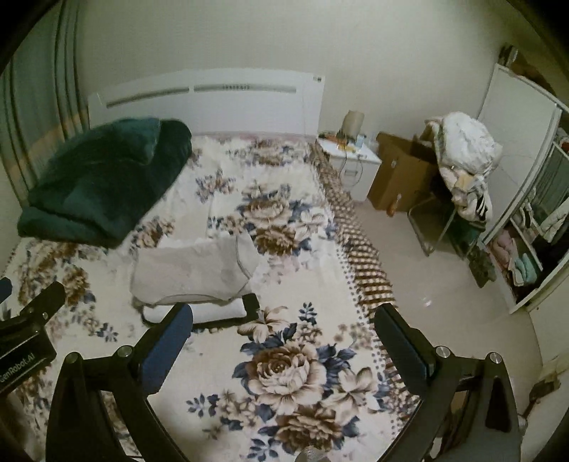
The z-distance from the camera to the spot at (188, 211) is 699 mm.
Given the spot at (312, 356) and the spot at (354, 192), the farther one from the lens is the spot at (354, 192).
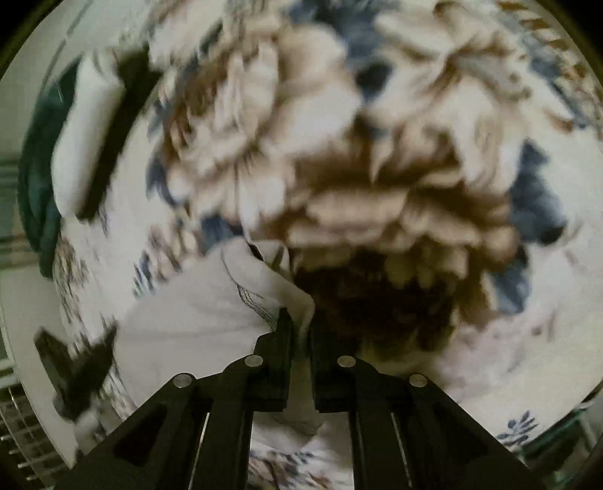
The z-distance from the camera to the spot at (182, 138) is 200 mm.
